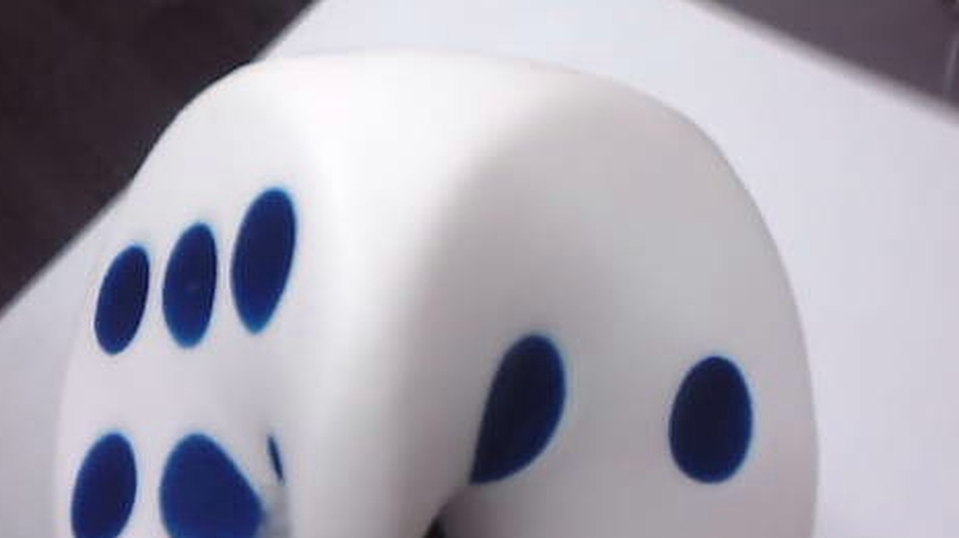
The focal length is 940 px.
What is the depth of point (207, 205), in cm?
11.5
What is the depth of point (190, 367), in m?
0.108
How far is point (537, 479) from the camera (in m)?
0.105
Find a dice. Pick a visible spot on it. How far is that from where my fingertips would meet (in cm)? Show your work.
Where the fingertips would meet: pixel (371, 518), depth ≈ 9.6 cm
Dice: pixel (413, 289), depth ≈ 9.5 cm
Forward = object depth - fingertip depth = 9.5 - 9.6 = -0.1 cm
Right of the fingertips ≈ 0.4 cm
Down from the fingertips ≈ -2.3 cm
Straight-line distance = √(forward² + right² + down²) = √((-0.1)² + 0.4² + (-2.3)²) = 2.3 cm
